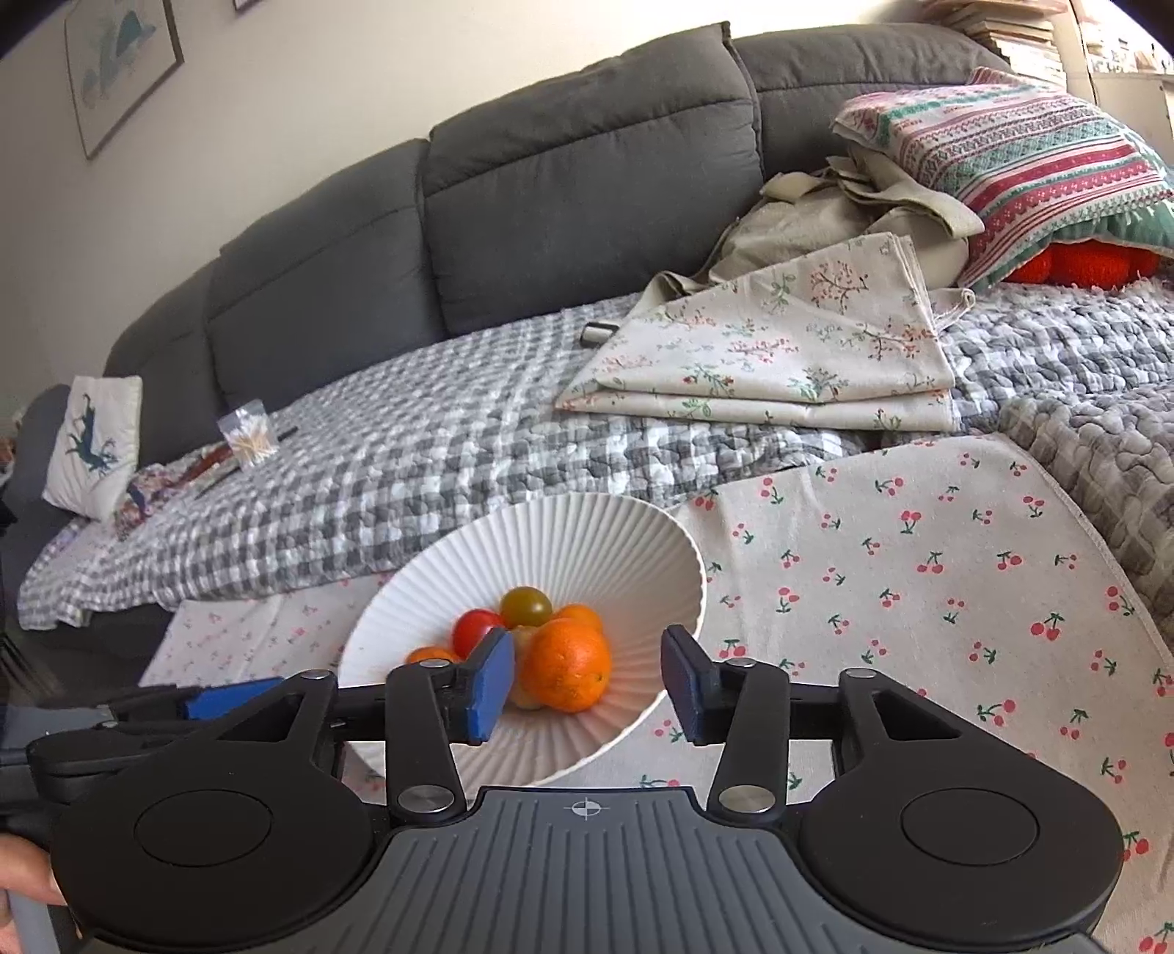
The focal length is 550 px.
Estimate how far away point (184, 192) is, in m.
0.975
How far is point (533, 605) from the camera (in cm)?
31.1
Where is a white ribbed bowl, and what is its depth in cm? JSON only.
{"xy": [613, 555], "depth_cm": 32.5}
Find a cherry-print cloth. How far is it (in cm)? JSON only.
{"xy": [939, 564], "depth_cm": 24.5}
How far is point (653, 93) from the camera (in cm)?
67.3
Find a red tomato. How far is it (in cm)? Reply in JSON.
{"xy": [467, 627], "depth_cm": 29.6}
